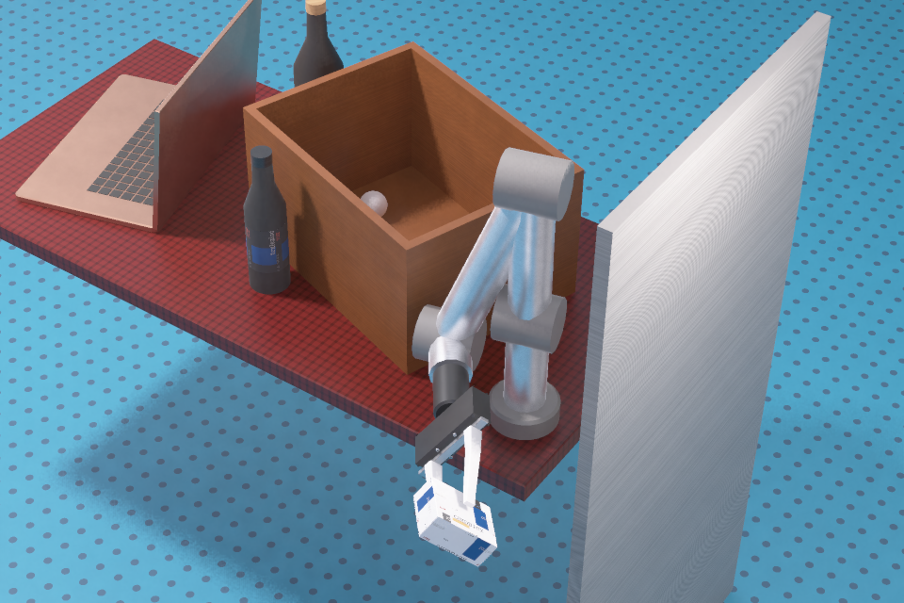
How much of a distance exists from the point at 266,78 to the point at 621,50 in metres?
0.843

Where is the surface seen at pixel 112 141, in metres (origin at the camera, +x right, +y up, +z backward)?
(-0.538, 0.253, -2.874)

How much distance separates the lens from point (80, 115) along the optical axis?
2.950m

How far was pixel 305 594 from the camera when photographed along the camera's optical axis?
119.26 inches

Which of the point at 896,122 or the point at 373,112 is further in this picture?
the point at 896,122

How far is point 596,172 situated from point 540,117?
0.780 feet

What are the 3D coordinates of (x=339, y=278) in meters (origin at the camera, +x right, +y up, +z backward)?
(-0.158, 0.032, -2.544)

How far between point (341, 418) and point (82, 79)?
129.1cm

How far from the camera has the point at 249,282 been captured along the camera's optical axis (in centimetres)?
263.4

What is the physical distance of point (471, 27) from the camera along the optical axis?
438.5cm

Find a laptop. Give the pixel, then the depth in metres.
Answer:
(122,136), 2.886 metres

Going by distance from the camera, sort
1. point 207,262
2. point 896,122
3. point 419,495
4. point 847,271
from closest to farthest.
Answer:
point 419,495 → point 207,262 → point 847,271 → point 896,122

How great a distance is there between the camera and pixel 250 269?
260.0cm

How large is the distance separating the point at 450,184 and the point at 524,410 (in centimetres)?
51.6

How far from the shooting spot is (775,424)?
3354mm

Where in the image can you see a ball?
(375,202)

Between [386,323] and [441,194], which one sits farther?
[441,194]

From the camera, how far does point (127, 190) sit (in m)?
2.776

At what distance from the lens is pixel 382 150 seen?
2.792m
